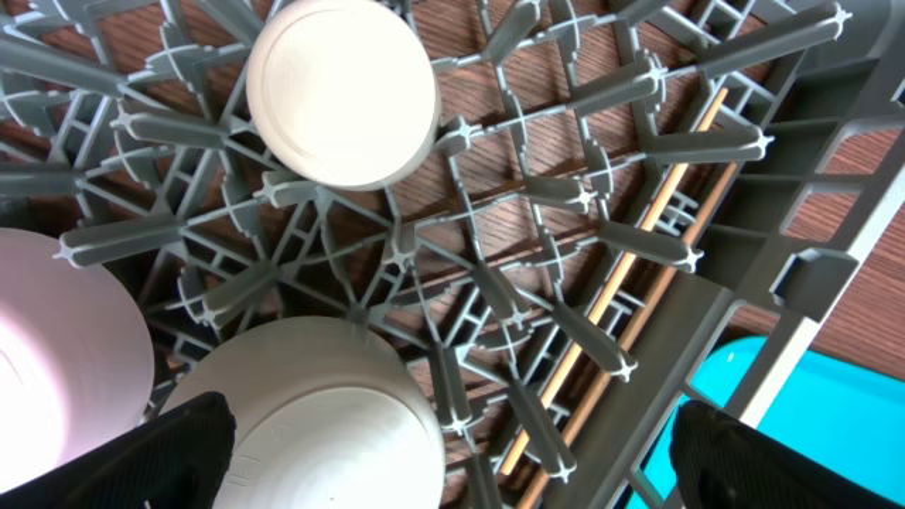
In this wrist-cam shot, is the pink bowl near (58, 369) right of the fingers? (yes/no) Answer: no
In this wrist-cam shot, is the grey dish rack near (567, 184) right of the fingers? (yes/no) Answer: yes
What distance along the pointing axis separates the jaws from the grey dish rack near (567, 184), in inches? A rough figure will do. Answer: 5 in
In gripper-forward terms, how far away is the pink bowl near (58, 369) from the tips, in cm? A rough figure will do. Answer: 6 cm
